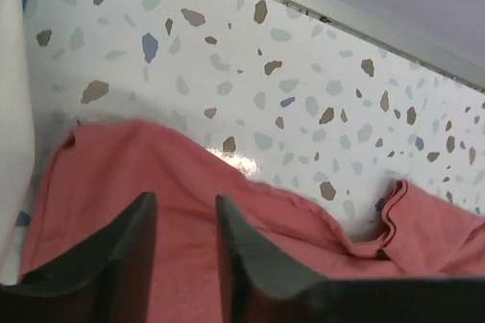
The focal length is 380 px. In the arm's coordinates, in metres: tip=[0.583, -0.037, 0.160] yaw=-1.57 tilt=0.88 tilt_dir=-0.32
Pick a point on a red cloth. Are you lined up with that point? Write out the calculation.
Red cloth: at (107, 163)
Where the gripper would land if lowered vertically: (127, 168)
Offset right in the picture ≈ -0.014 m
Offset up in the picture ≈ 0.003 m
Picture right, in the arm's axes = (cos(yaw), sin(yaw)) = (cos(-1.57), sin(-1.57)) = (0.001, -1.000)
Picture up, in the arm's axes = (-sin(yaw), cos(yaw)) = (1.000, 0.001)
Move = offset right × picture right + offset up × picture up = -0.014 × (0.001, -1.000) + 0.003 × (1.000, 0.001) = (0.003, 0.014) m
Goal = tip + move = (0.583, -0.037) + (0.003, 0.014) = (0.586, -0.023) m
Distance to move = √(0.003² + 0.014²) = 0.014 m
Lined up (within 0.02 m)? 0.014 < 0.02, so yes
